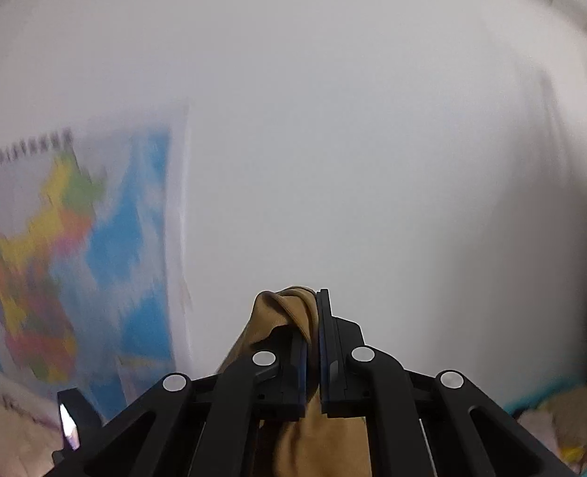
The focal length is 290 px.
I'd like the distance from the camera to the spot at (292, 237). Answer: 45.8 cm
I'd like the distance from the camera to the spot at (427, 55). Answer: 44.5 cm
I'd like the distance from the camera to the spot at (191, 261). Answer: 45.4 cm
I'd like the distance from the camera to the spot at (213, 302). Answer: 46.3 cm
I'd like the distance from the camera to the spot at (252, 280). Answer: 46.2 cm
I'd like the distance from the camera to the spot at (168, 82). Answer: 43.2 cm
